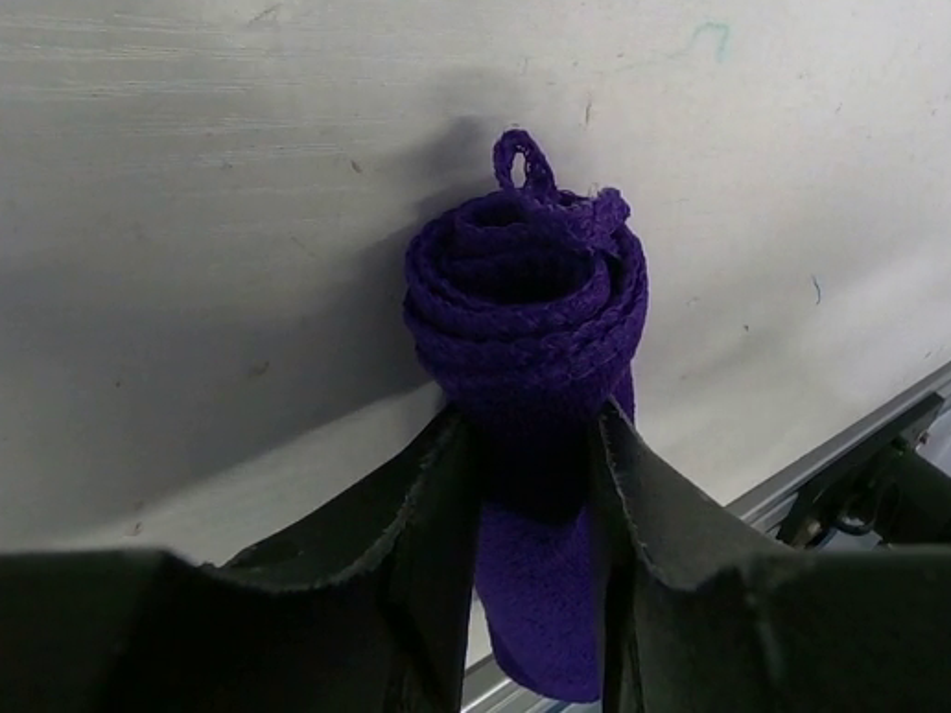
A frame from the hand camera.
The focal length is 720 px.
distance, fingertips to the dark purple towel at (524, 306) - 3.7 centimeters
